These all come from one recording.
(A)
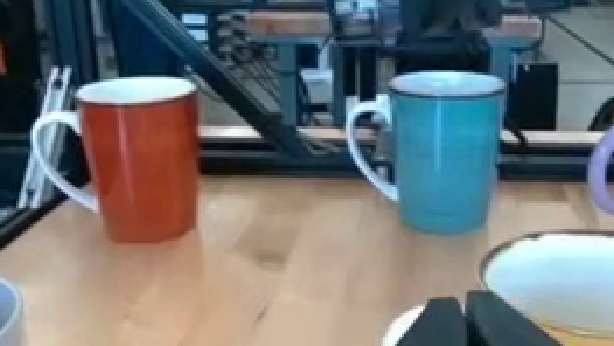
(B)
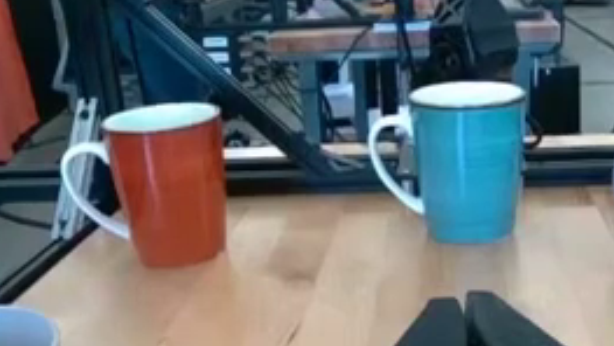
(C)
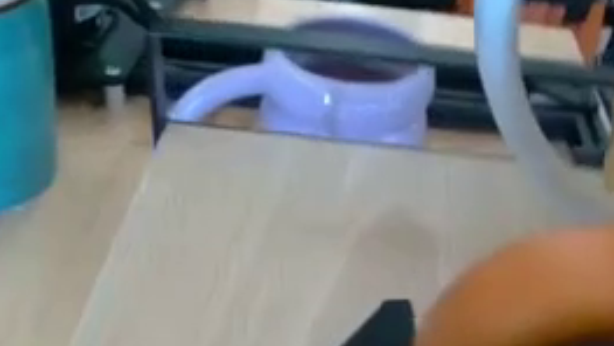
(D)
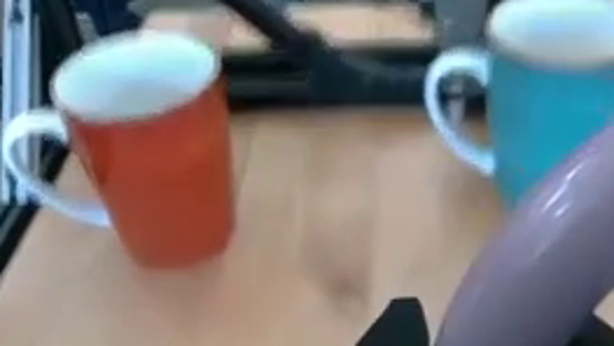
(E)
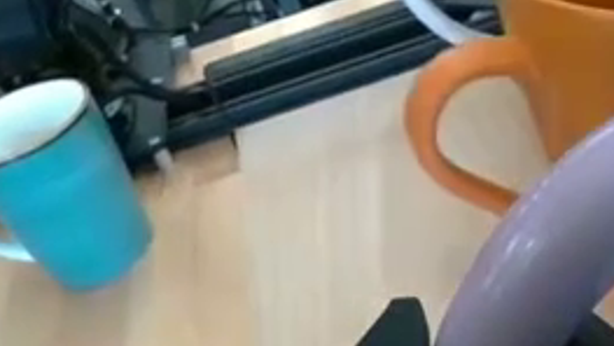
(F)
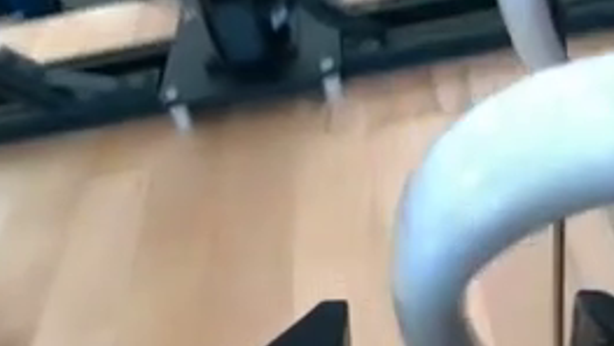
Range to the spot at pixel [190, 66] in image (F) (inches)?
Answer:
21.3
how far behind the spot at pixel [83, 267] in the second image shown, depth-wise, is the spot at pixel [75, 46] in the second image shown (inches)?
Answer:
5.0
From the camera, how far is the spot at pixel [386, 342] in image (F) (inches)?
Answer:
13.9
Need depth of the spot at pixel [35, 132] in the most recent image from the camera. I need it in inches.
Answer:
22.0
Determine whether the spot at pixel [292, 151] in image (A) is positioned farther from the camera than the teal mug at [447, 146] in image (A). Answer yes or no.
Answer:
Yes.
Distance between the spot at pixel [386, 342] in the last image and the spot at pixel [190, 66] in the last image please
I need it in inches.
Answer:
10.6
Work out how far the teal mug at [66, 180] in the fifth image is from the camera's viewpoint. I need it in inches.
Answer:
19.1
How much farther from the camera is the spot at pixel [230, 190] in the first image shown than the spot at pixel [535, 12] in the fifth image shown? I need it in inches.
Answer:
22.9
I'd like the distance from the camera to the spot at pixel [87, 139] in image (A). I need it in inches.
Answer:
23.8
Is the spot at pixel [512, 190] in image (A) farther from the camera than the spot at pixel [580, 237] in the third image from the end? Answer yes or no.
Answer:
Yes.
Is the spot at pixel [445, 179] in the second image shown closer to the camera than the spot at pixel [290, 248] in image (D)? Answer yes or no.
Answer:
No.
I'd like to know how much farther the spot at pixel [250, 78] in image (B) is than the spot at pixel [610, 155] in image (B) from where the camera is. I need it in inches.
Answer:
58.9
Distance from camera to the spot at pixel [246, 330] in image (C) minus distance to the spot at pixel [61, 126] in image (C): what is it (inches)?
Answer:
-12.9
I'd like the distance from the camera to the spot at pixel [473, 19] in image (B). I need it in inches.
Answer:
27.0
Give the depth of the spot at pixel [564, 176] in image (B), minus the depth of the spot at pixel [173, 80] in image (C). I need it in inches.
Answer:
8.1
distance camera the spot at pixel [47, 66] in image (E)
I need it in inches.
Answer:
23.4
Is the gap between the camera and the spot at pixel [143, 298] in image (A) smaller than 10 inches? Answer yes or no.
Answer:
No.
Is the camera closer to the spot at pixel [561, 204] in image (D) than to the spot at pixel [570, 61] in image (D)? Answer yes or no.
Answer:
Yes.
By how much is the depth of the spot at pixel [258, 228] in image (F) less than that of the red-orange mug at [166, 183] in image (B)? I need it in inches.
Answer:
6.5
